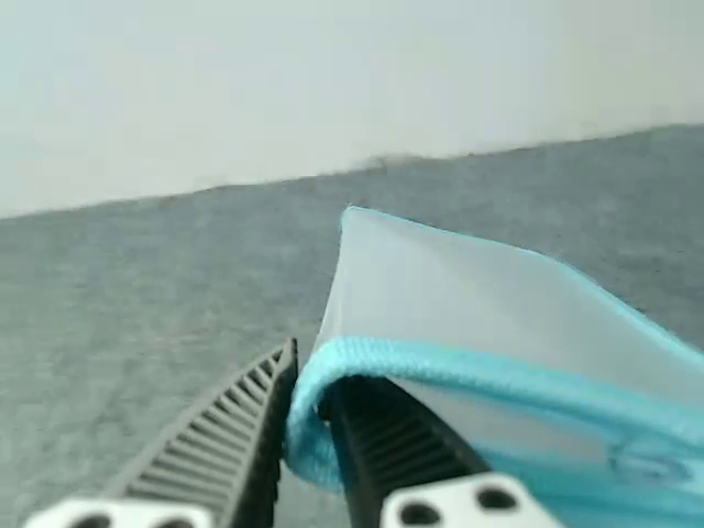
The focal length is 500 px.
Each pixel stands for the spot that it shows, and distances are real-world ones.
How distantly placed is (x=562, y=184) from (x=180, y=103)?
0.334 meters

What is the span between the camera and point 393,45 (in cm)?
41.6

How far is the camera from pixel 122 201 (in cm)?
48.3

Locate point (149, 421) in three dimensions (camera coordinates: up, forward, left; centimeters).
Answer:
(-8.8, 27.8, 11.2)

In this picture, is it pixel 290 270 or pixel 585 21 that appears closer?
pixel 290 270

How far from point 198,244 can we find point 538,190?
28.6 cm

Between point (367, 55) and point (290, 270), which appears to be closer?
point (290, 270)

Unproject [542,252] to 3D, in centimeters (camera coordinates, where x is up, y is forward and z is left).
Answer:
(0.9, 35.3, -13.7)

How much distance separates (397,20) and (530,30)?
0.370 ft

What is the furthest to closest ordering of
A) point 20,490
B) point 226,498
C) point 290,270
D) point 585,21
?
point 585,21 → point 290,270 → point 20,490 → point 226,498

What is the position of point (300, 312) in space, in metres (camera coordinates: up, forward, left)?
(-0.032, 0.333, 0.033)

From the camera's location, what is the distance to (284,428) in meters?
0.108

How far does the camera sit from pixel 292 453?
111mm

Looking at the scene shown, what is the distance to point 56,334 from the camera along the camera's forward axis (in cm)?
34.4

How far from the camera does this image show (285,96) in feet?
1.428

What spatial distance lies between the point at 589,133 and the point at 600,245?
0.171m

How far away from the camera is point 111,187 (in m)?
0.476

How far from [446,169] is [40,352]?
354 mm

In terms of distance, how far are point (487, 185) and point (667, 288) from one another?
166mm

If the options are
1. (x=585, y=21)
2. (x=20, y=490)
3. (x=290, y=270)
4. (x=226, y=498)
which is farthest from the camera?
(x=585, y=21)

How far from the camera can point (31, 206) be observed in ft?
1.577

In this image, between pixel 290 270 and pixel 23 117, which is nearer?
pixel 290 270

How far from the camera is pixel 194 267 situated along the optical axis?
0.387 metres
